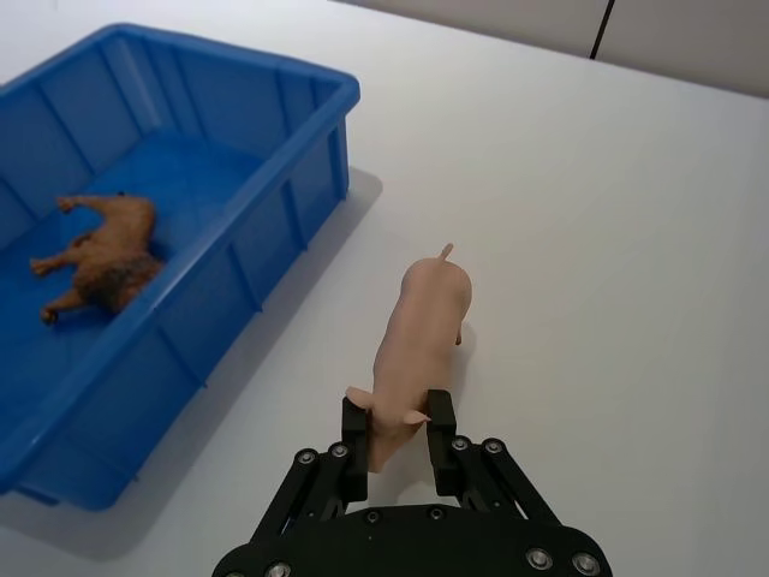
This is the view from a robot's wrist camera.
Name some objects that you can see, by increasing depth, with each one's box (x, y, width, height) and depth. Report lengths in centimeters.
- brown toy lion: [30, 192, 132, 133]; 22.6 cm
- blue plastic bin: [0, 25, 359, 485]; 32.5 cm

